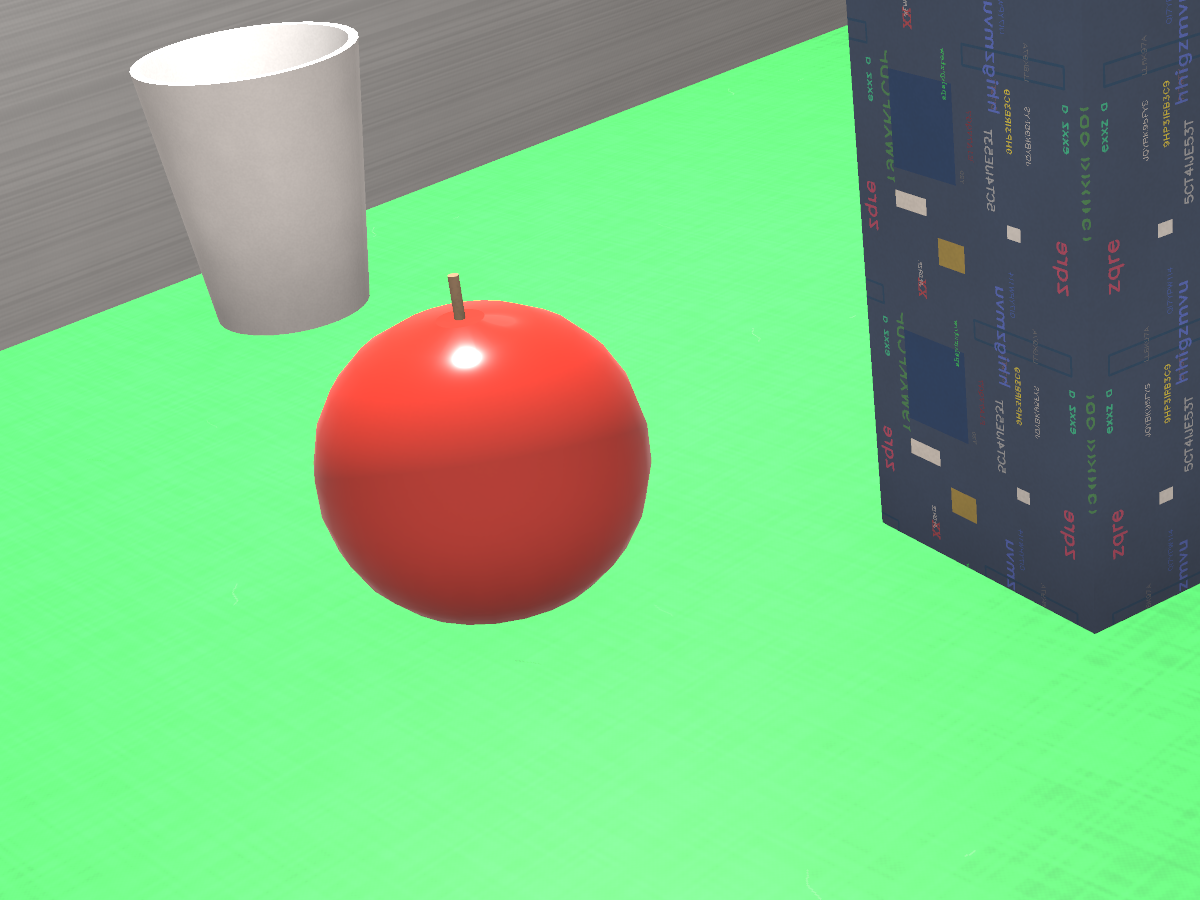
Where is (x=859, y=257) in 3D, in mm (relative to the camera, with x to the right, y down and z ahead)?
(82, -61, 655)

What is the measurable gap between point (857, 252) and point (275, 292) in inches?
7.27

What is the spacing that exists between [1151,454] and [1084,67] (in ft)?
0.287

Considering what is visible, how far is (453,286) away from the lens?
1.473 ft

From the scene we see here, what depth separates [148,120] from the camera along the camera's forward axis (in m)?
0.636

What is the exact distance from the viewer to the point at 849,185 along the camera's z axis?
2.362 ft

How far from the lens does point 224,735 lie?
1.451 feet

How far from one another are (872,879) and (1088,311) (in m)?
0.119

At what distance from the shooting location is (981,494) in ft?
1.490

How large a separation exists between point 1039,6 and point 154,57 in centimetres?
34.8

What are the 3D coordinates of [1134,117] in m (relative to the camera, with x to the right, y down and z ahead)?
(0.102, -0.064, 0.395)

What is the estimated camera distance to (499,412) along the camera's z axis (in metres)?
0.433

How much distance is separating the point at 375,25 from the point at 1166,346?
604mm

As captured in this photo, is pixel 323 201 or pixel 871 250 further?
pixel 323 201

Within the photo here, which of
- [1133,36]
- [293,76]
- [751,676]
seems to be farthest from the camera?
[293,76]

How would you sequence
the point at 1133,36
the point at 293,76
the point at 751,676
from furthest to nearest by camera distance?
the point at 293,76, the point at 751,676, the point at 1133,36

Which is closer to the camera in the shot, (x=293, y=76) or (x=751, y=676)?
(x=751, y=676)

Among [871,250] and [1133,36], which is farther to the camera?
[871,250]

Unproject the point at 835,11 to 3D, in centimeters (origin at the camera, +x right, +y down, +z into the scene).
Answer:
(13.3, -24.8, 117.0)

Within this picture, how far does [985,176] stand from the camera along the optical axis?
418mm

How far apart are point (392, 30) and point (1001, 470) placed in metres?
0.584

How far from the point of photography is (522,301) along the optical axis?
656mm

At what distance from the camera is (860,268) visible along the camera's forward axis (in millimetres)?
647
